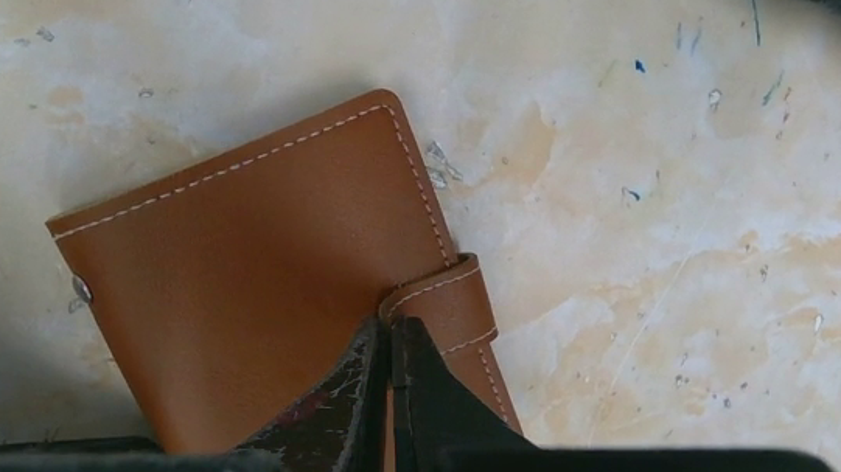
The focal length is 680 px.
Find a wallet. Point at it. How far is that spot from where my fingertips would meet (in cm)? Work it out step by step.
Where the fingertips would meet: pixel (394, 329), depth ≈ 14.9 cm
Wallet: pixel (235, 263), depth ≈ 15.0 cm
Ahead = object depth - fingertip depth = 15.0 - 14.9 = 0.1 cm
Right of the fingertips ≈ -3.5 cm
Down from the fingertips ≈ -1.4 cm
Straight-line distance = sqrt(ahead^2 + right^2 + down^2) = sqrt(0.1^2 + (-3.5)^2 + (-1.4)^2) = 3.8 cm
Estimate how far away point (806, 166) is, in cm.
19.8
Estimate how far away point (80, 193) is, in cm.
14.6
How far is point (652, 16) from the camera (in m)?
0.174
